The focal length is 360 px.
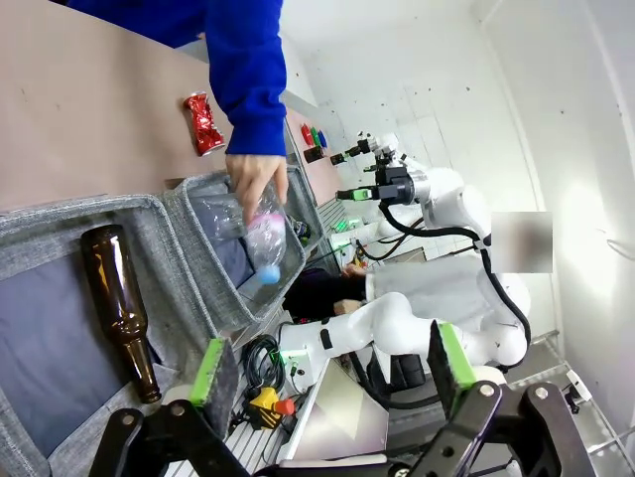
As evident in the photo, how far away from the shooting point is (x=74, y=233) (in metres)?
0.329

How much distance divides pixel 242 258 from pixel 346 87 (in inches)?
116.61

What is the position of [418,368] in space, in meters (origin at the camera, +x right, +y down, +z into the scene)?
(0.833, 1.033, 2.779)

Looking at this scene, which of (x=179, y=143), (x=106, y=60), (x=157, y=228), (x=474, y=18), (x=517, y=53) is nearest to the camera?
(x=157, y=228)

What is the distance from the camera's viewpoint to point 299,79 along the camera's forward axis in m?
2.525

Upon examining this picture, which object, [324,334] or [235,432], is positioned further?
[324,334]

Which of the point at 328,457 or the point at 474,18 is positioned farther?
the point at 474,18

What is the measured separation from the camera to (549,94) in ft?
6.994

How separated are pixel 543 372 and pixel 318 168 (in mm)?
3122

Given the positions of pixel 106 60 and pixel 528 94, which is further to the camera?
pixel 528 94

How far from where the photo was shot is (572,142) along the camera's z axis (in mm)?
2063

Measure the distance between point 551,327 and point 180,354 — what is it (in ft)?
13.744

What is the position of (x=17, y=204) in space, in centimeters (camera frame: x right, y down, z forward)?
(-30.1, -4.0, 26.5)

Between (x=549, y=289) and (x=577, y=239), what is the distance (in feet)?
3.349

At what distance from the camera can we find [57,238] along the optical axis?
30.3cm

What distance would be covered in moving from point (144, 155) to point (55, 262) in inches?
10.03

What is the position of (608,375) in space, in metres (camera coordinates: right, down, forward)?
(2.571, 1.160, 2.244)

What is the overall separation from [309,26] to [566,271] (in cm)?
328.3

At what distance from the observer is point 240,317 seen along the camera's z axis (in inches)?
17.98

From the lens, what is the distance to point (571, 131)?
2.024m

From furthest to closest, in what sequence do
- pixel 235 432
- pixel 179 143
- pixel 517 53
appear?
pixel 517 53 → pixel 235 432 → pixel 179 143

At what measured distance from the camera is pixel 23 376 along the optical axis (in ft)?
0.721

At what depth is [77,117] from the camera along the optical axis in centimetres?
36.8
